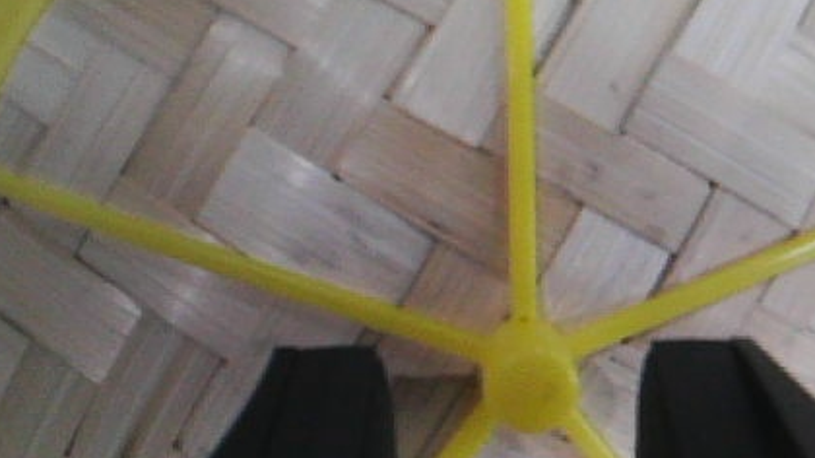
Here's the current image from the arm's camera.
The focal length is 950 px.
**Question:** Width across the yellow hub seen at (532, 392), please. In m, please.
**Answer:** 0.014 m

